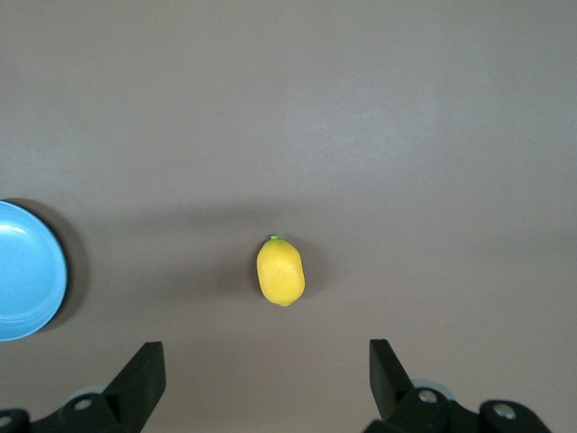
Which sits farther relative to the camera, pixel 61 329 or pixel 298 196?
pixel 61 329

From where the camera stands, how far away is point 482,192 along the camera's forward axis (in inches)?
18.51

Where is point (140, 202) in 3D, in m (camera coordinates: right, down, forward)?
(-0.207, -0.021, 0.479)

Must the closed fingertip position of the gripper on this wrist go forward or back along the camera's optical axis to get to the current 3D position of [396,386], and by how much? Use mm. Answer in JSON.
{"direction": "back", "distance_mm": 49}

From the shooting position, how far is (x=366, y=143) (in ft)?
1.521

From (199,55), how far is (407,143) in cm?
29.7

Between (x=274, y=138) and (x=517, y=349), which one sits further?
(x=517, y=349)

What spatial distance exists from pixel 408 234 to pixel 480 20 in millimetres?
288

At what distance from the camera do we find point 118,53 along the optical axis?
0.452m

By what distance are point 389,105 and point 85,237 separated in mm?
454

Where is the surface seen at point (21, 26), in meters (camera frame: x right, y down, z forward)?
(-0.349, -0.248, 0.450)

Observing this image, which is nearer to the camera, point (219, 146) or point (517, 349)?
point (219, 146)

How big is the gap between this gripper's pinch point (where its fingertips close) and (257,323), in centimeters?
35.2

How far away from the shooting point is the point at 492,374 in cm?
50.7

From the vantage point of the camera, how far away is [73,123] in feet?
1.527

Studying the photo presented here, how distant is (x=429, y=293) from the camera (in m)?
0.491

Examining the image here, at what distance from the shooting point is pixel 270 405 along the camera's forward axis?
20.44 inches

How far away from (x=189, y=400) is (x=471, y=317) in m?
0.431

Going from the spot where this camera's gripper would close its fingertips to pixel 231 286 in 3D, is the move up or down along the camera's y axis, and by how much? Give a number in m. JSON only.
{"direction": "down", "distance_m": 0.037}

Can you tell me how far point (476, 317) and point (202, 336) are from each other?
0.395 metres

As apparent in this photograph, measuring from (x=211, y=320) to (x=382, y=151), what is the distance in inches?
13.28

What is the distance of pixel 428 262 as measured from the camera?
485 millimetres

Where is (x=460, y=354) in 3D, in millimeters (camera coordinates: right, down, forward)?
(247, 199, 503)

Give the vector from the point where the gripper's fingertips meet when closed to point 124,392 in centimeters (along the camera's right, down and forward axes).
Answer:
(-4.4, -0.2, -5.0)

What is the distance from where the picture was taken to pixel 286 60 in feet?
1.478
